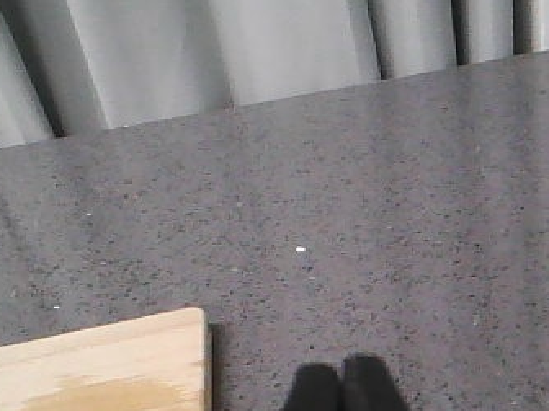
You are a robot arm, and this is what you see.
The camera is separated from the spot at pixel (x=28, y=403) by 40.8 cm.
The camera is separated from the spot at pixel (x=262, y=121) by 67.9 cm.
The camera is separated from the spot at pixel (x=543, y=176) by 52.3 cm.
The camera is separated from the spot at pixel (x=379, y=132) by 62.1 cm.
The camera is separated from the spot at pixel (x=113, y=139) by 70.5 cm.
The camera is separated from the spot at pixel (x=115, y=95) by 71.0 cm.
